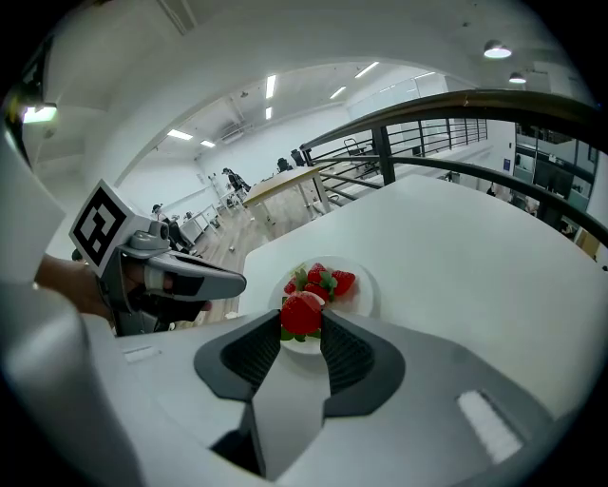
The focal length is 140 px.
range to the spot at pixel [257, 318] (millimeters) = 90
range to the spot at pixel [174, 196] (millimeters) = 3510
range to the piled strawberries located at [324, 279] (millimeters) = 180
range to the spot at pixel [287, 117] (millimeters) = 5043
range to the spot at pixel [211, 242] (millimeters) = 3327
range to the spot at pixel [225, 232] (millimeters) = 3468
